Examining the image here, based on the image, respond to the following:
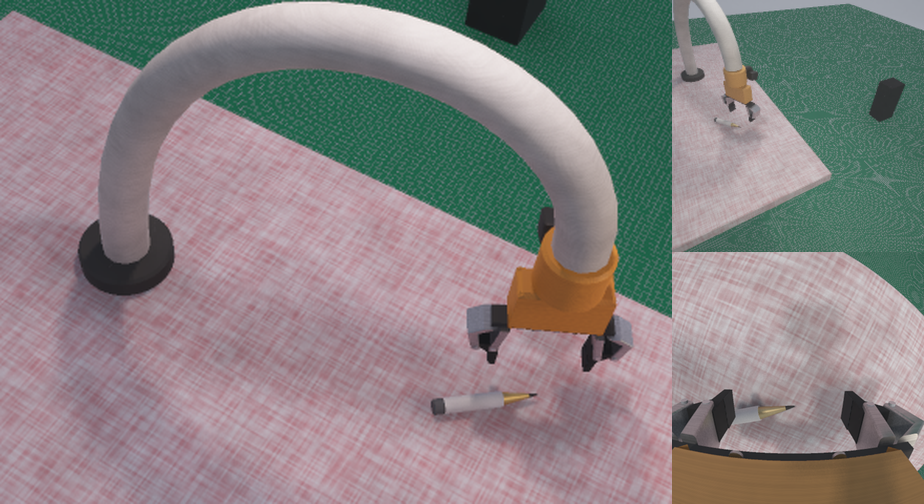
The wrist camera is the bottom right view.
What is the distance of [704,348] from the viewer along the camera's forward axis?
0.136 m

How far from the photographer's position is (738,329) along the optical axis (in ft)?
0.440

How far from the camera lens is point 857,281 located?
0.127 metres

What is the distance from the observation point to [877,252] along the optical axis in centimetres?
84.9

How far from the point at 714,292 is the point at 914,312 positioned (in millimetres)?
202

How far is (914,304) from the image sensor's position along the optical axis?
966 millimetres

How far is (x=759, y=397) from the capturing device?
0.502 ft

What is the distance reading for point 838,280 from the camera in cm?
12.6

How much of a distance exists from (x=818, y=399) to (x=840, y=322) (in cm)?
7.4

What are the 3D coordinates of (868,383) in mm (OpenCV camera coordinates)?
(71, 6, 156)

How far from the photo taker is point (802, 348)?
0.142 metres

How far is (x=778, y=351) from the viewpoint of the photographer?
0.142 meters

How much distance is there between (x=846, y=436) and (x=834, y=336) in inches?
4.27

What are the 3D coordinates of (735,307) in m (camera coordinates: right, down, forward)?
(-0.054, -0.063, 0.128)

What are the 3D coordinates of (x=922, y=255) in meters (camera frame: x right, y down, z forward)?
(1.082, -1.034, 0.838)

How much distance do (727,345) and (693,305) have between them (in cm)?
5.5
